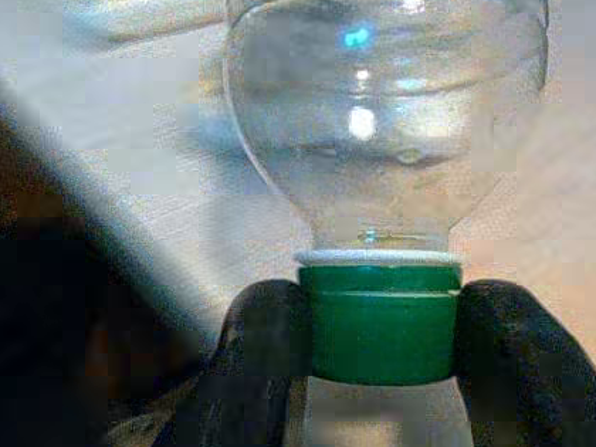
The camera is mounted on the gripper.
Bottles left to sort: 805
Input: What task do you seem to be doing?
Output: Gripping a bottle by its cap
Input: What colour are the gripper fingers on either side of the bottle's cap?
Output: Black
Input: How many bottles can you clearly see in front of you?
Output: One
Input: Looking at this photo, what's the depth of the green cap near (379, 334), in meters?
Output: 0.089
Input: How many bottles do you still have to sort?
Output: There are 805 bottles left to sort.
